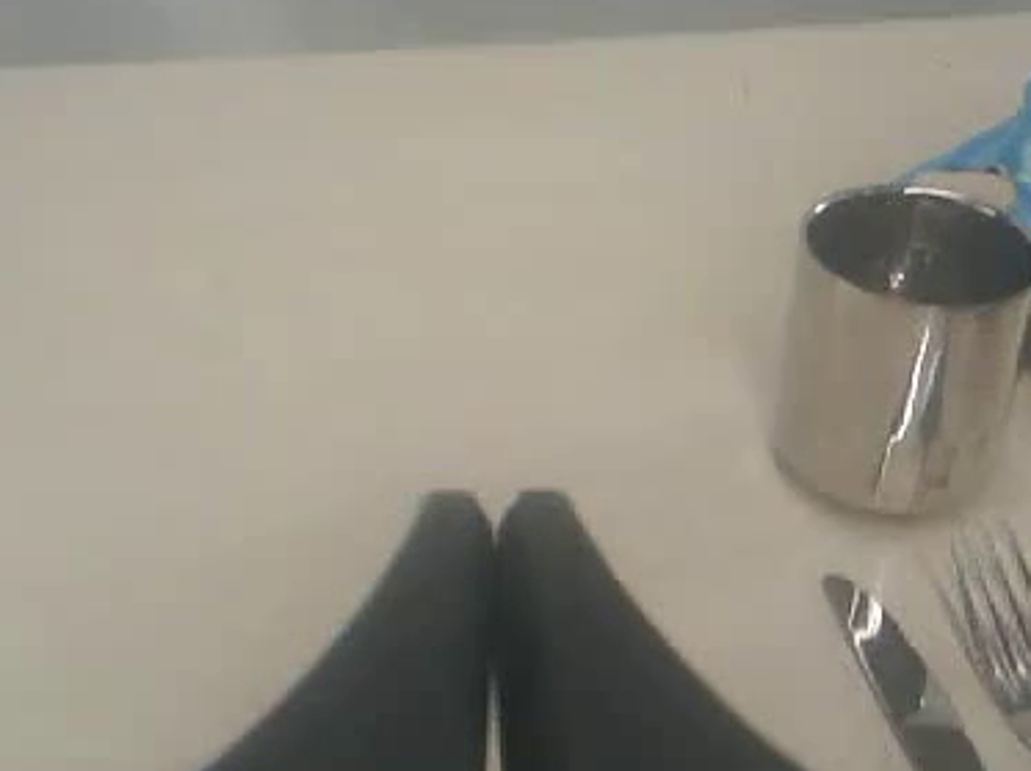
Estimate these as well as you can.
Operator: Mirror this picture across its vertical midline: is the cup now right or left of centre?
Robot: left
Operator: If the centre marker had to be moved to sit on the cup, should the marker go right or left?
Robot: right
